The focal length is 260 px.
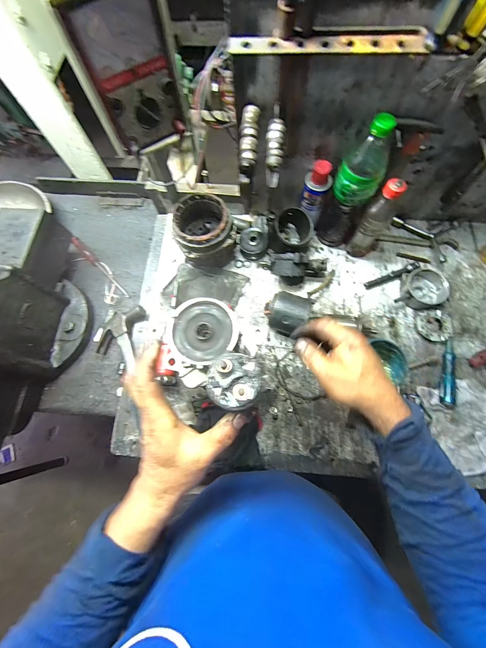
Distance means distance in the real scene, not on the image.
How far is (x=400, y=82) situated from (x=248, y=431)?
61.0cm

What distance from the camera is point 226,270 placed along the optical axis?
2.006 feet

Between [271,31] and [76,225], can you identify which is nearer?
[271,31]

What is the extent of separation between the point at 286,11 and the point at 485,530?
1.976ft

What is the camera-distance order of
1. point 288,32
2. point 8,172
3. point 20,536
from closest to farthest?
point 288,32
point 8,172
point 20,536

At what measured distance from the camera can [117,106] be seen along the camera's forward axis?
35.1 cm

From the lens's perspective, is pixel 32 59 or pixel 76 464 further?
pixel 76 464

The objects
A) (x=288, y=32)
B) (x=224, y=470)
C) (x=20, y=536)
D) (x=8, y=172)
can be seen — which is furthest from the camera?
(x=20, y=536)

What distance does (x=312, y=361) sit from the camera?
31.7 centimetres

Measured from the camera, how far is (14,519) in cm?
125.9

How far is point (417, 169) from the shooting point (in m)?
0.497

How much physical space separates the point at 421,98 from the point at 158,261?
577mm

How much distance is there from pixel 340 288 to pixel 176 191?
43.5 centimetres

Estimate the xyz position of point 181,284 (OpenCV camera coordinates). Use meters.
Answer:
(-0.142, -0.091, 0.594)

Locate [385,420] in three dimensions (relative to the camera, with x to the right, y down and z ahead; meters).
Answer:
(0.158, 0.107, 0.283)

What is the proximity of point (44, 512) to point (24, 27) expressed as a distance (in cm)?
182.4

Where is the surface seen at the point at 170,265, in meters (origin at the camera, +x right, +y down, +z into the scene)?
(-0.179, -0.144, 0.629)

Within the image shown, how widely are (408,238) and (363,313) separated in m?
0.224

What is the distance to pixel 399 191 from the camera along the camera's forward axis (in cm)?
43.8

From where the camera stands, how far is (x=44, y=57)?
57.9cm

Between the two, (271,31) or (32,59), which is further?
(32,59)

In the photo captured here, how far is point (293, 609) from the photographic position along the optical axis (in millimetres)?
197

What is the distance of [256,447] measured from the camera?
0.500 m
